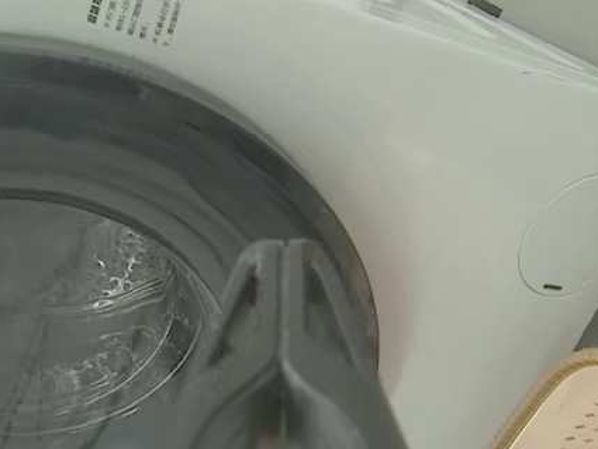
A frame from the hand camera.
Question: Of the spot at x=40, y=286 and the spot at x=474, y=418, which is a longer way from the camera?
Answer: Between the spot at x=40, y=286 and the spot at x=474, y=418, the more distant from the lens is the spot at x=474, y=418.

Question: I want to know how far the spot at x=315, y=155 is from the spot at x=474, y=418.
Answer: The segment joining the spot at x=315, y=155 and the spot at x=474, y=418 has a length of 301 mm.

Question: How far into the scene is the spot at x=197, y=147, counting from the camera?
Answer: The spot at x=197, y=147 is at a depth of 409 mm.

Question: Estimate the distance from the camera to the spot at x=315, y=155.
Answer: Seen from the camera, the spot at x=315, y=155 lies at a depth of 450 mm.

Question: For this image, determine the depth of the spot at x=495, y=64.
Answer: The spot at x=495, y=64 has a depth from the camera of 452 mm.

